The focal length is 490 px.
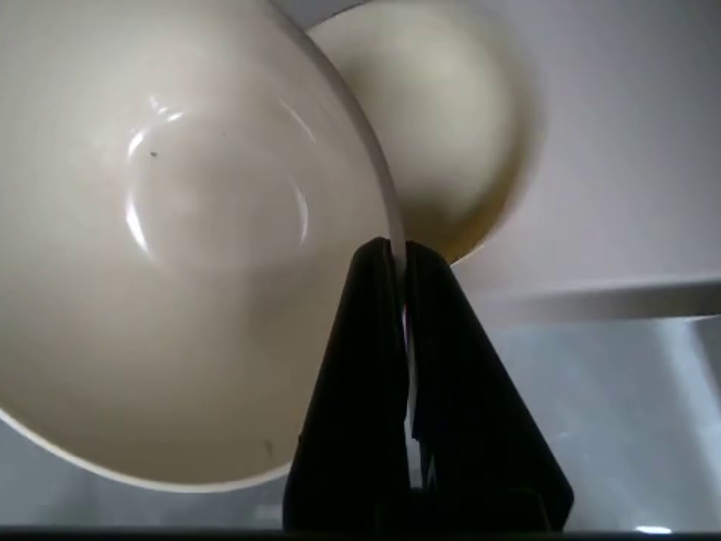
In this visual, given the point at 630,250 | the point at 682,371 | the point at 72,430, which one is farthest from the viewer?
the point at 682,371

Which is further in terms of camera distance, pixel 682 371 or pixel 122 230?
pixel 682 371

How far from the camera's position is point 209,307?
0.194 m

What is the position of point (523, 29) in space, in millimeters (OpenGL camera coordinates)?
(79, 117, -236)

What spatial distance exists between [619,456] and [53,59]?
2.056ft

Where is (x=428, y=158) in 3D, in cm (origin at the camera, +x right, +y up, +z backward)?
(3.4, 5.6, -24.7)

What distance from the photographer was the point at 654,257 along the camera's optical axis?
20.9 cm

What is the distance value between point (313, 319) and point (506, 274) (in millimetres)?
102

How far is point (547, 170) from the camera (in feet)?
0.743

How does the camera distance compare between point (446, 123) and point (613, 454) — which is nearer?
point (446, 123)

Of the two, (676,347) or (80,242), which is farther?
(676,347)

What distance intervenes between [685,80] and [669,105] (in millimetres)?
13

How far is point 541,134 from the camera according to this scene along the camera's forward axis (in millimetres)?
229

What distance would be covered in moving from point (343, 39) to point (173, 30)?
5.35 inches

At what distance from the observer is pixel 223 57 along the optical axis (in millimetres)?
154

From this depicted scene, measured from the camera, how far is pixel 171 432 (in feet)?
0.558

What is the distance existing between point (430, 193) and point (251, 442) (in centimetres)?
14.6

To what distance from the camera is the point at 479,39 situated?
243 mm

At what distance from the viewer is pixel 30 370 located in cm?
16.4

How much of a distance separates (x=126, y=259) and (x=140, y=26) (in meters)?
0.085

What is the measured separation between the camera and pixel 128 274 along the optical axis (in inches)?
7.53

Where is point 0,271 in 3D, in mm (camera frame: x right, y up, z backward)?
(-121, 0, -164)

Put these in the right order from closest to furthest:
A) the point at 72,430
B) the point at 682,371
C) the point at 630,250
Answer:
the point at 72,430
the point at 630,250
the point at 682,371
